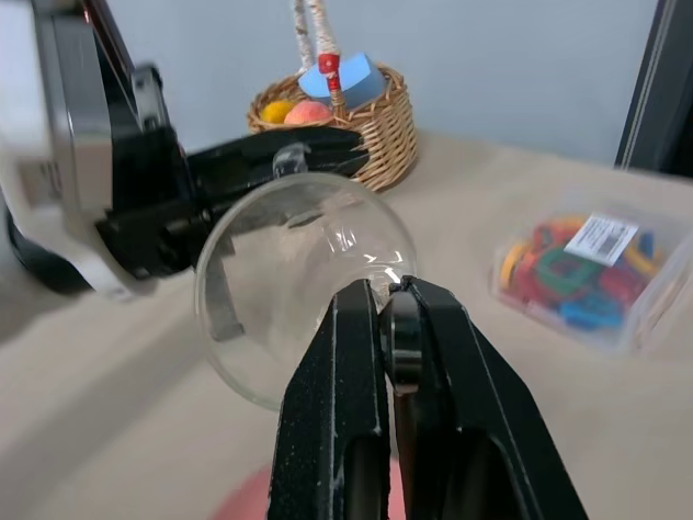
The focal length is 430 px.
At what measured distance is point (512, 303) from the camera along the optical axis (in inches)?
13.61

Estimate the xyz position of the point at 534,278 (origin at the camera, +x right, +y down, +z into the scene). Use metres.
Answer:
(0.140, 0.014, 0.325)

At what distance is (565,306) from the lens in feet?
1.03

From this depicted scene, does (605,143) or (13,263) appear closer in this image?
(13,263)

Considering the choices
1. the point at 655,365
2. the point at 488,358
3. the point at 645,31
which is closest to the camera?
the point at 488,358

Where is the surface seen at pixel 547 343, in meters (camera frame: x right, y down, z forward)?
(0.148, 0.062, 0.321)

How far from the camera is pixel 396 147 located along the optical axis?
19.07 inches

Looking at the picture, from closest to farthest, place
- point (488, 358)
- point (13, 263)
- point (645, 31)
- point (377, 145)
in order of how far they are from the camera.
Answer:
1. point (488, 358)
2. point (13, 263)
3. point (377, 145)
4. point (645, 31)

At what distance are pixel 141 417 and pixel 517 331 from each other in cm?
29.3

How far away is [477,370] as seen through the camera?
0.07m

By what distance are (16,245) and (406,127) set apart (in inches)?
16.02

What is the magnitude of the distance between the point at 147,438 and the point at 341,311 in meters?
0.30

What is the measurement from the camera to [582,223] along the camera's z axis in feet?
1.13

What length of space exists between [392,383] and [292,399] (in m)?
0.01

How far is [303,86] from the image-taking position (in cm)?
55.0

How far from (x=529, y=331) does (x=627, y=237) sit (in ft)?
0.33

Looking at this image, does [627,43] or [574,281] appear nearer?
[574,281]

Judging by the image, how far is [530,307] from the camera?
0.33 m

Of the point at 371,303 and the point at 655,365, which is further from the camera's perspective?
the point at 655,365

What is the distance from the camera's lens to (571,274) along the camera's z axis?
1.019 ft

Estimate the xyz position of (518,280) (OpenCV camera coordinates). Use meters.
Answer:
(0.132, 0.016, 0.335)

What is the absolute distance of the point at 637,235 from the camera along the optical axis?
32.4 centimetres
